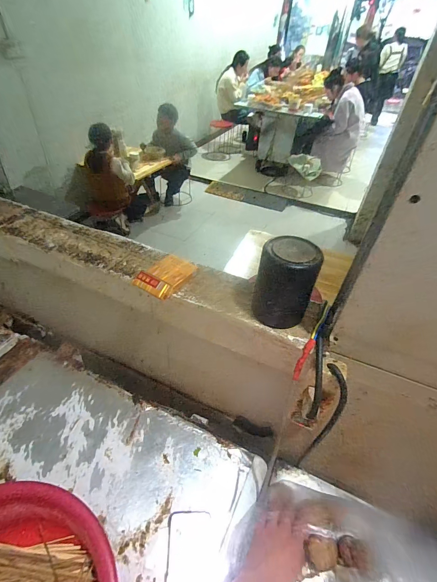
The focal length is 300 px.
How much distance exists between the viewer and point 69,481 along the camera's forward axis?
0.593m

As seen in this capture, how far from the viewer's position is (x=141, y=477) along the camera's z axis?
1.999 ft

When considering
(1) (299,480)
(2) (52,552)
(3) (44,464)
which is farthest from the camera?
(1) (299,480)

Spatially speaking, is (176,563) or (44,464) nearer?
(176,563)

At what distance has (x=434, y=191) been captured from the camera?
29.0 centimetres

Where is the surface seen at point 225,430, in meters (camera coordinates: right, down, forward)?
(0.017, 0.363, 0.758)

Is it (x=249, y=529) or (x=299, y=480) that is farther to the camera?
(x=299, y=480)

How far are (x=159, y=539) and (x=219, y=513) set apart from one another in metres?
0.120

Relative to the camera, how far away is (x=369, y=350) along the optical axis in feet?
1.417

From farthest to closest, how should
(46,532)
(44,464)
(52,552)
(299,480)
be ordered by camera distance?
1. (299,480)
2. (44,464)
3. (46,532)
4. (52,552)

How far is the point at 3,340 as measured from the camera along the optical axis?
896 mm

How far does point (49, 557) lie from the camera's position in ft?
1.496

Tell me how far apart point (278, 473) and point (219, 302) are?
0.494 metres

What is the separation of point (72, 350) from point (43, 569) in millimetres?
545

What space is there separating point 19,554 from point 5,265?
2.813ft

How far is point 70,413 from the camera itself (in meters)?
0.709

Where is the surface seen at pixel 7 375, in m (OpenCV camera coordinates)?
(-0.581, 0.235, 0.796)

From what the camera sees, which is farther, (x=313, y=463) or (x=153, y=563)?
(x=313, y=463)

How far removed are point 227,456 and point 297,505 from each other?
16.8 centimetres

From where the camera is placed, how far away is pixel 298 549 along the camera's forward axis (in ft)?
1.655

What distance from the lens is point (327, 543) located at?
1.915 feet

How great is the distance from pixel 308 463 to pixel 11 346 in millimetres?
891

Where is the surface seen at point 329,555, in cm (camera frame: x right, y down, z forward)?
(21.6, 52.1, 57.4)
